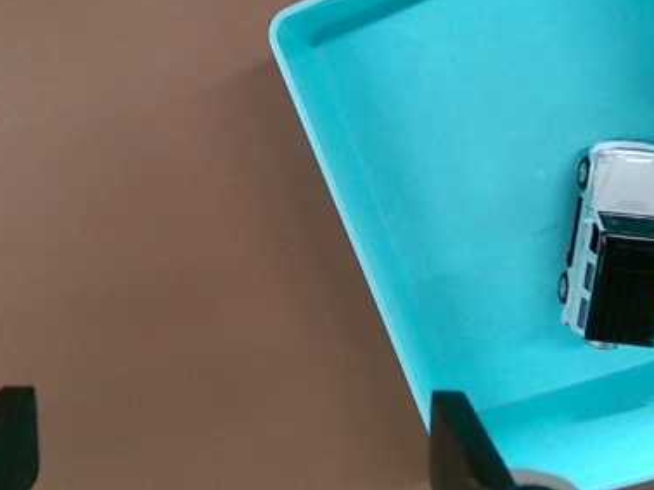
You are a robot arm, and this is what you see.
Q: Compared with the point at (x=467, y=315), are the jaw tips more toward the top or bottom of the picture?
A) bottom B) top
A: A) bottom
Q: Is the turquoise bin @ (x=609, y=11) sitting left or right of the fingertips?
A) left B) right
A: B) right
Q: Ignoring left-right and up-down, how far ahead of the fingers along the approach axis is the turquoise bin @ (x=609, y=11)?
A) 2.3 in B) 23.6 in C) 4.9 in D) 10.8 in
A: D) 10.8 in
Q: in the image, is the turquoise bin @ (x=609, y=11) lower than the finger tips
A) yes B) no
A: B) no
